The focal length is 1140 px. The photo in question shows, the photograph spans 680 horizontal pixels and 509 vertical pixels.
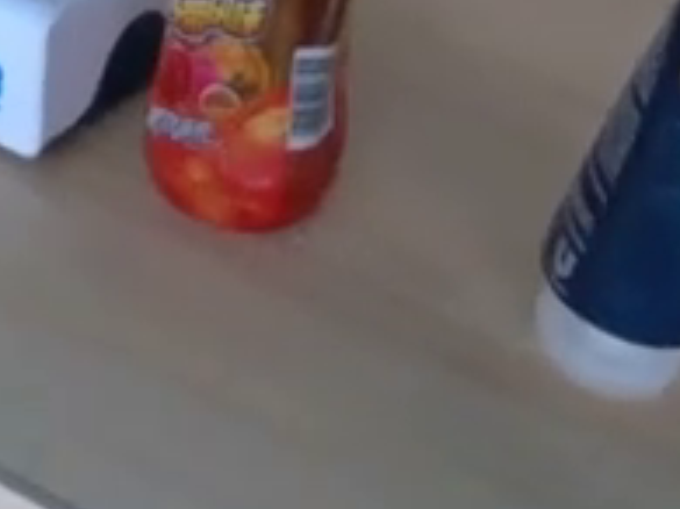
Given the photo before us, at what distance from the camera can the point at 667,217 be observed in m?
0.300

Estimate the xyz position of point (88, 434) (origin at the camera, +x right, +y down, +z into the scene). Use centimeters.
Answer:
(-7.0, 4.9, 31.3)

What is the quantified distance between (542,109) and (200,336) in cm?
19.7

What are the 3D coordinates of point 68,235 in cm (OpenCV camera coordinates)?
(-8.9, -0.6, 36.7)

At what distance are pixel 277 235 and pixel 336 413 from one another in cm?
7.5

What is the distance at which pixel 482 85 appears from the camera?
1.576 ft

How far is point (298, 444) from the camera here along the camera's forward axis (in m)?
0.326

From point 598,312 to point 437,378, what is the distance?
5.2 centimetres

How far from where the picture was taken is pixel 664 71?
274 mm

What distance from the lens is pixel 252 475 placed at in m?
0.314

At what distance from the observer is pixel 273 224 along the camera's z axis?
0.375m

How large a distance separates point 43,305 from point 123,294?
0.025 metres

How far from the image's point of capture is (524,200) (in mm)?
428

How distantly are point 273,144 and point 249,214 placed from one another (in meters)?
0.027

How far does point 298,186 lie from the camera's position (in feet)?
1.201

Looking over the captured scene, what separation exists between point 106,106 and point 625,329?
0.199 metres

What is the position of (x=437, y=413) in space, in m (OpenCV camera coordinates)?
(0.027, 0.047, 0.346)

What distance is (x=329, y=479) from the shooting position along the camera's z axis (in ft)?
1.050
